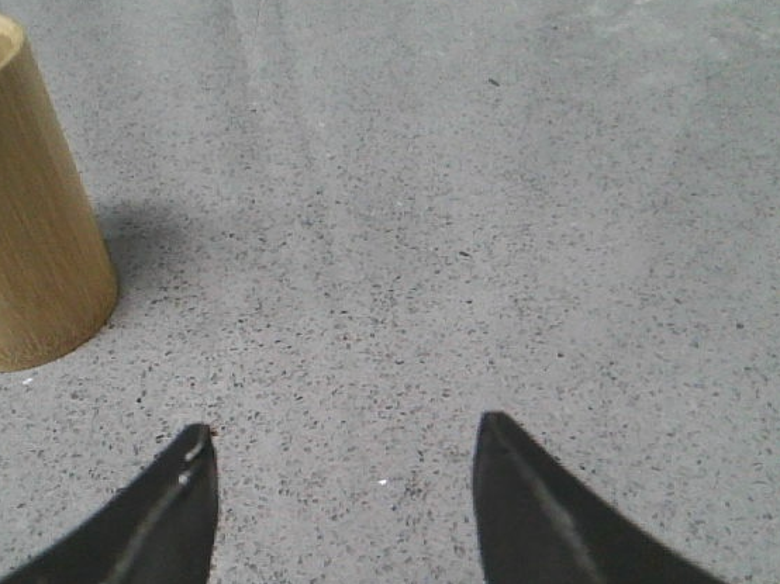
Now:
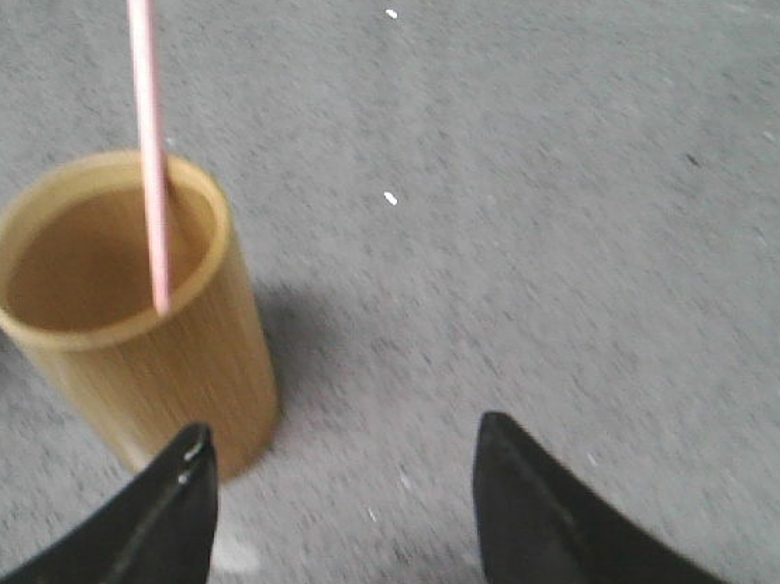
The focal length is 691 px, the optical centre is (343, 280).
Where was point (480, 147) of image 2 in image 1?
[310, 90]
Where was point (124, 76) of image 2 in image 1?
out of view
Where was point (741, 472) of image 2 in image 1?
[545, 283]
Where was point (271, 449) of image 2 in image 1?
[107, 323]
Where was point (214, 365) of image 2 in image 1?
[15, 169]
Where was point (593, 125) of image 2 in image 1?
[408, 67]
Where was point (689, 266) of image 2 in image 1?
[493, 151]
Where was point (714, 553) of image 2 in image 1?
[525, 343]
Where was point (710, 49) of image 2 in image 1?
[504, 11]
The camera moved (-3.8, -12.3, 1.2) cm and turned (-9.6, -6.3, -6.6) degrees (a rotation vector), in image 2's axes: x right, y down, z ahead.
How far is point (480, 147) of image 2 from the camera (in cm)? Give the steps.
In image 1: (310, 90)
Lens distortion: small
Without the rotation = (310, 90) rotated by (9.6, 6.3, 6.6) degrees = (417, -41)
Disparity in y = -41 - 147 = -188 px
Pixels from centre = -41 - 280 = -321 px
Depth = (focal length · move down - pixels from centre · move ahead) / disparity = (691 · (-12.3) - (-321) · 1.2) / (-188) = (-8499.3 - (-385.2)) / (-188) = -8114.1 / (-188) = 43.2 cm
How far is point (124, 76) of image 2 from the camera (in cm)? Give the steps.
In image 1: out of view, so can't triangulate
Depth ≈ 49.3 cm
